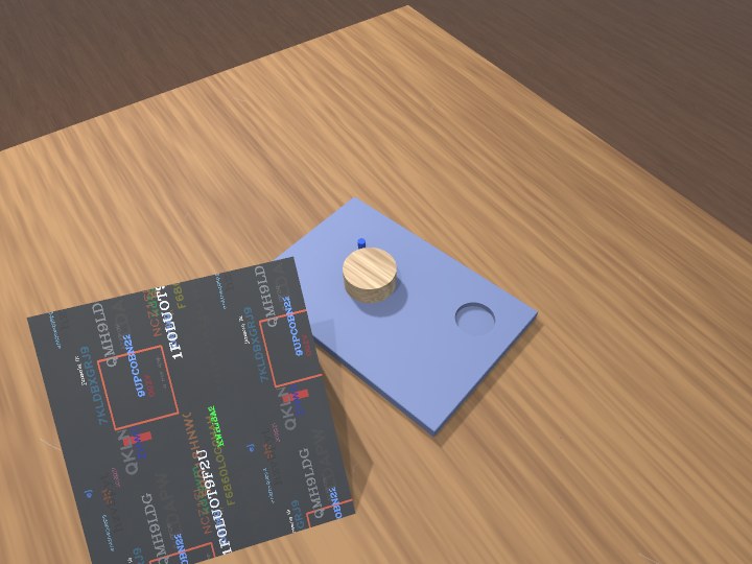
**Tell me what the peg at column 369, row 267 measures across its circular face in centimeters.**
4.2

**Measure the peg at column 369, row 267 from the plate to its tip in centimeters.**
1.8

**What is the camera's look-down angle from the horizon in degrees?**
52

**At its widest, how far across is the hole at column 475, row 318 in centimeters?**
3.1

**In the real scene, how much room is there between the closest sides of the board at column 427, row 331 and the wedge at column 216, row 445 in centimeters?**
0.4

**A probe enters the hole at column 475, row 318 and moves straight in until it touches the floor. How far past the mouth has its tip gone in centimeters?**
0.5

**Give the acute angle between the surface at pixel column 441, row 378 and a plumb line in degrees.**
90

